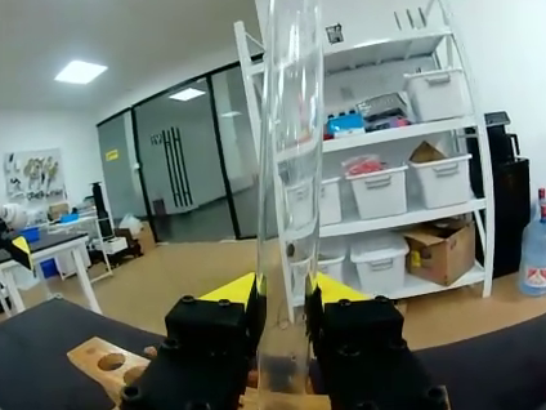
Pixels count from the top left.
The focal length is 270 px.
Which one is closer to the lens, pixel (152,280) or pixel (470,36), in this image?
pixel (470,36)

Does the camera see the test tube at (289,134) at a greater distance than pixel (479,147)? Write 1 for yes and 0 for no.
0

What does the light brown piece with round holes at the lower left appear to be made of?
It appears to be made of wood.

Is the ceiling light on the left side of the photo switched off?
No, the ceiling light is lit.

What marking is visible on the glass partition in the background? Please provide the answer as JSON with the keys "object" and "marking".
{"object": "glass partition", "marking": "dark, roughly vertical stripes"}

depth of pixel (195,141)
Use centimetres.
351.9

